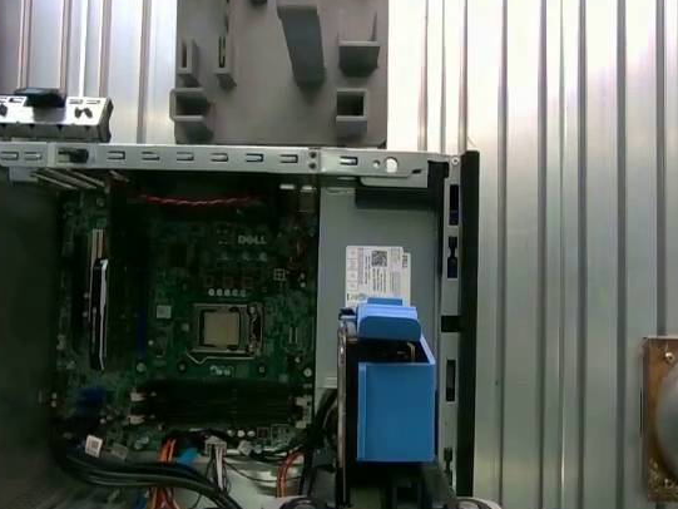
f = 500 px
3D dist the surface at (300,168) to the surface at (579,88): 34.1 centimeters.
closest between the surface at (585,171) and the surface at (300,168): The surface at (300,168).
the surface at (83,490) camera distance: 41.0 centimeters.
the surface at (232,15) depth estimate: 49.5 centimeters.
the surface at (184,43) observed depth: 47.3 centimeters.
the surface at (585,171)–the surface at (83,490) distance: 54.6 centimeters.
